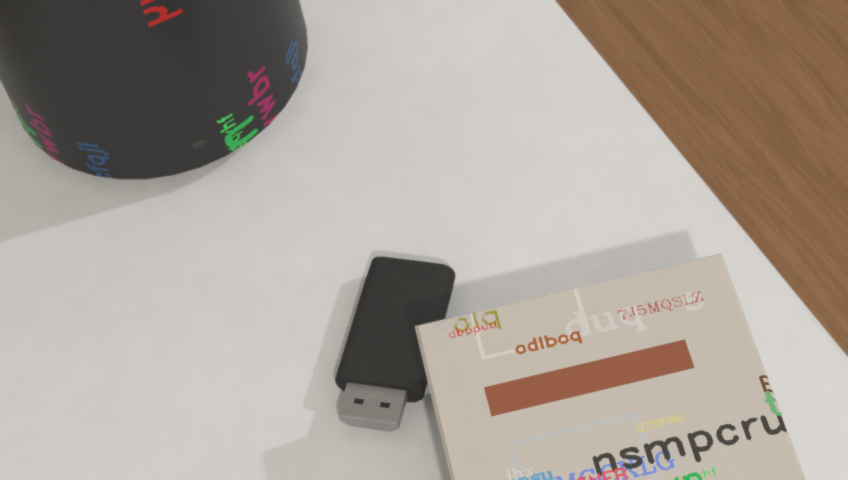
**Question:** The point at (470, 51) — depth? [inches] Round it. Just the number.
**Answer:** 19

**Question:** The plug @ (390, 340) — depth? [inches] Round it. Just the number.
**Answer:** 17

**Question:** The point at (365, 191) — depth? [inches] Round it. Just the number.
**Answer:** 18

**Question:** The point at (188, 114) — depth? [inches] Round it. Just the number.
**Answer:** 18

**Question:** The point at (766, 101) — depth? [inches] Round it. Just the number.
**Answer:** 58

**Question:** The point at (365, 78) — depth? [inches] Round it. Just the number.
**Answer:** 19

**Question:** what depth is the point at (178, 87) at
[inches] Round it. Just the number.
**Answer:** 17

